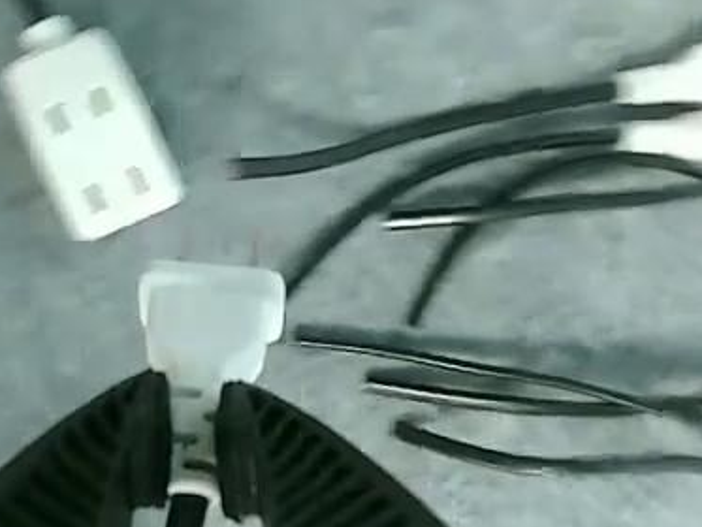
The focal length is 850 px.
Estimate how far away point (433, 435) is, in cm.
24.8
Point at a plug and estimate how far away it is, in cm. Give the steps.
Position in the image: (83, 117)
Endpoints: (36, 25), (134, 222)
Size in the image = √((134 − 36)² + (222 − 25)²) = 220 px
True size ≈ 5.6 cm
Depth = focal length × true size / size in the image = 850 × 5.6 / 220 = 21.6 cm
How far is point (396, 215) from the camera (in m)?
0.241
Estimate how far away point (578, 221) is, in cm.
25.0
